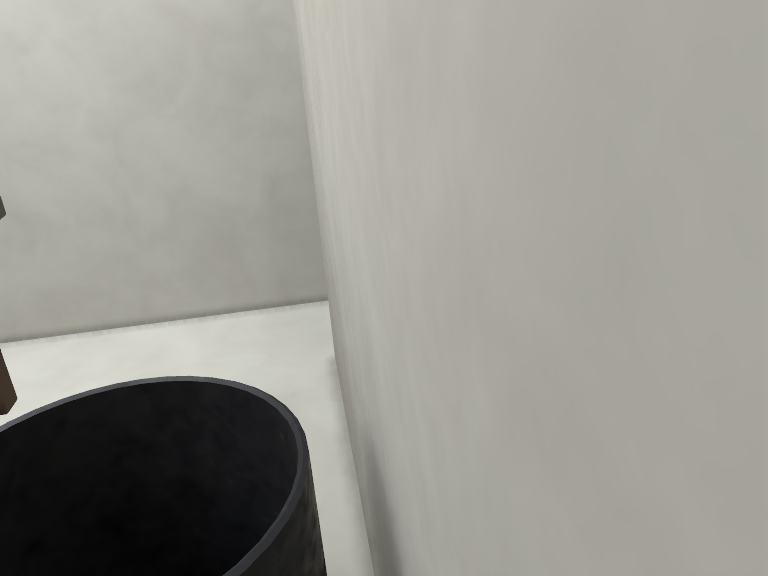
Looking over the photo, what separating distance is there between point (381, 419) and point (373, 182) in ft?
0.951

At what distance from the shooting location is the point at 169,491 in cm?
95.1

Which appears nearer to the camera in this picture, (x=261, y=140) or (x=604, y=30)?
(x=604, y=30)

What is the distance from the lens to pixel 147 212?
2.370 metres

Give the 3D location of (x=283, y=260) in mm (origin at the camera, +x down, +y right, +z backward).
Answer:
(-108, -396, -2524)

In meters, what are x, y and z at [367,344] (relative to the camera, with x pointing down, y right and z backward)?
(0.064, -0.019, -0.721)

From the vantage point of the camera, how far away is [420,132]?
0.279m

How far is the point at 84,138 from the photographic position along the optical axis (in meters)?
2.239

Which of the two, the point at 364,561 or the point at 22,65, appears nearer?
the point at 364,561

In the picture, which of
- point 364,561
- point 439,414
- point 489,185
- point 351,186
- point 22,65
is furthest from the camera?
point 22,65

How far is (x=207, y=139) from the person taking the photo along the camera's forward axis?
2.305m

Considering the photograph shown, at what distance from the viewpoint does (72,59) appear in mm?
2140

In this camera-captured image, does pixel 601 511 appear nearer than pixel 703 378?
No

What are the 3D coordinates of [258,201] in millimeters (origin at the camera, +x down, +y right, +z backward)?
(-327, -474, -2419)

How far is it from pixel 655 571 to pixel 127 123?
2410 millimetres

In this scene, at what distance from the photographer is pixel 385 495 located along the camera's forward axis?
745 millimetres

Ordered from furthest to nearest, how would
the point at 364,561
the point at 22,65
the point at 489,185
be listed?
the point at 22,65
the point at 364,561
the point at 489,185

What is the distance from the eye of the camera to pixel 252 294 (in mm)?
2557

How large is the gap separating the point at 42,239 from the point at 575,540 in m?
2.558

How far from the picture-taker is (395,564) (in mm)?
730

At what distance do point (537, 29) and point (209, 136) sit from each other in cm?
231.3

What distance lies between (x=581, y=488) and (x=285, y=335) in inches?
88.48

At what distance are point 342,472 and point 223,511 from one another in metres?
0.688
